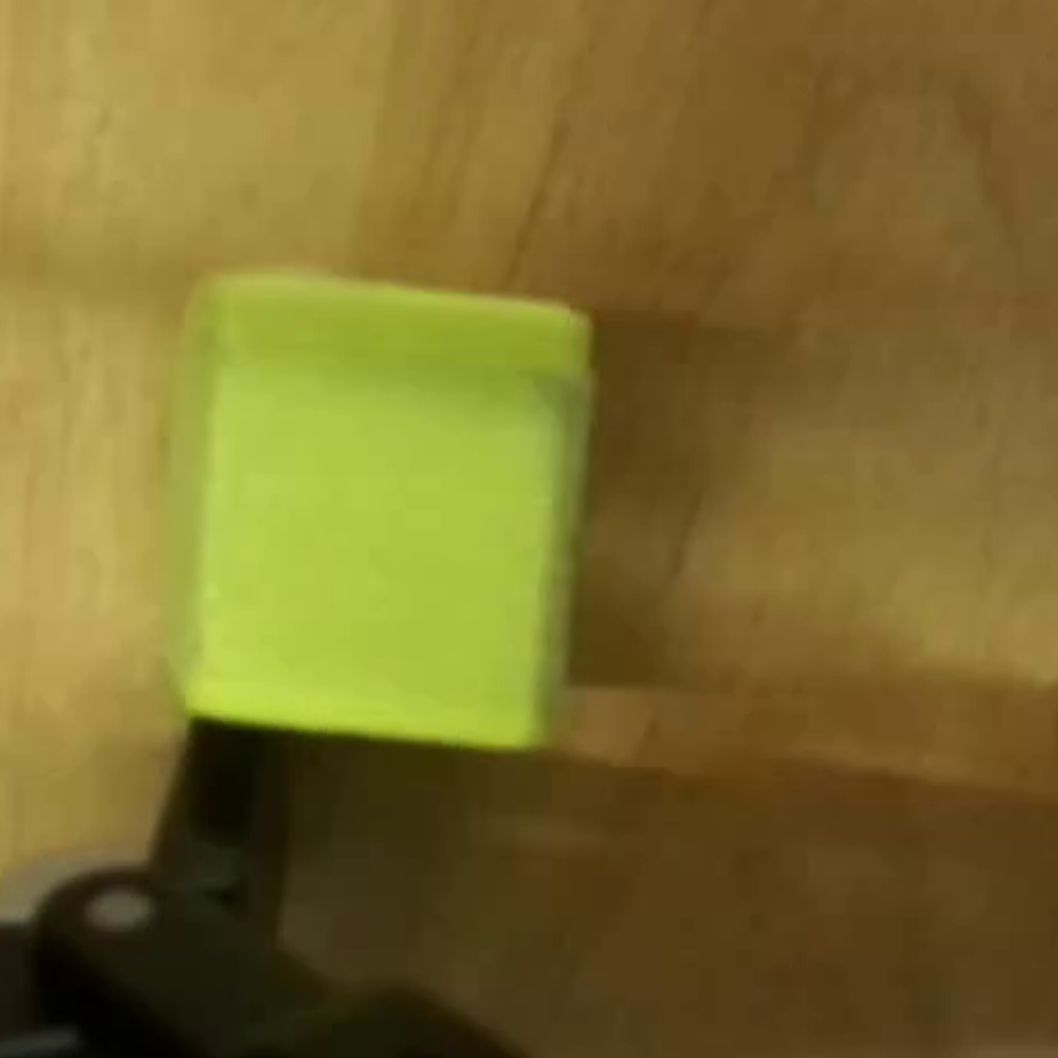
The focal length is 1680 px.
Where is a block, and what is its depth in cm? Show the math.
Location: (385, 518)
Edges: (351, 735), (396, 286)
Size in the image = sqrt((396 - 351)^2 + (735 - 286)^2) = 451 px
Actual size ≈ 3.4 cm
Distance = focal length * actual size / size in the image = 1680 * 3.4 / 451 = 12.7 cm
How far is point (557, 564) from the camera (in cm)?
12.7
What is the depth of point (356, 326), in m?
0.124
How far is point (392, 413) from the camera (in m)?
0.124
